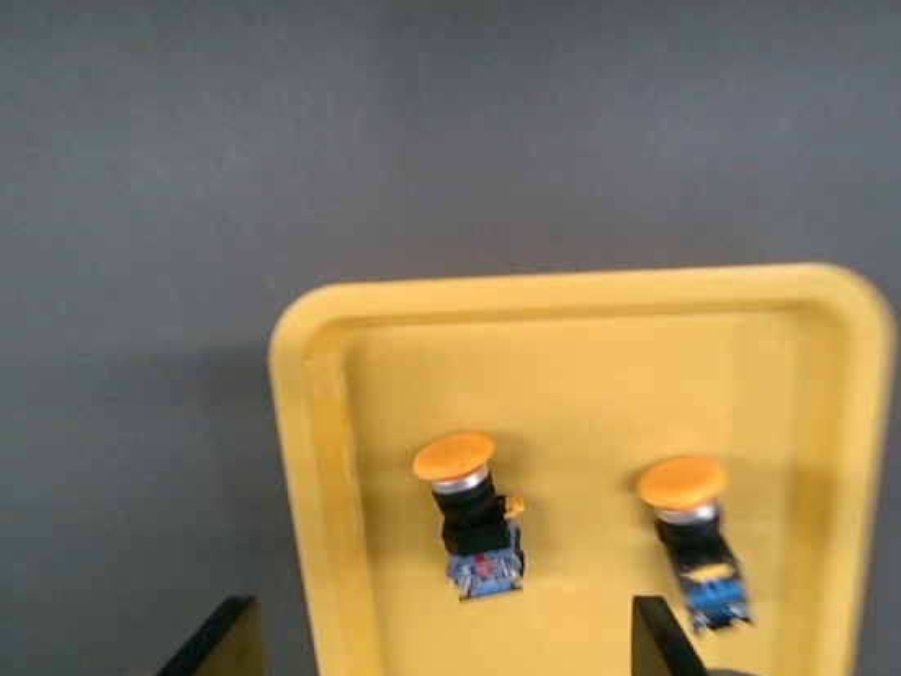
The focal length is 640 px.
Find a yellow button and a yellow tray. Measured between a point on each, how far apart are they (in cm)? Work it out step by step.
Yellow button: at (687, 482), depth ≈ 29.0 cm
Yellow tray: at (596, 375), depth ≈ 30.5 cm
Difference in the image plane ≈ 6.3 cm
Depth difference = 30.5 - 29.0 = 1.5 cm
Distance = √(difference in the image plane² + depth difference²) = √(6.3² + 1.5²) = 6.5 cm
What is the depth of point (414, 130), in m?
0.28
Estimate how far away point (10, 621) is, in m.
0.38
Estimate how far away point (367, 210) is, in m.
0.29
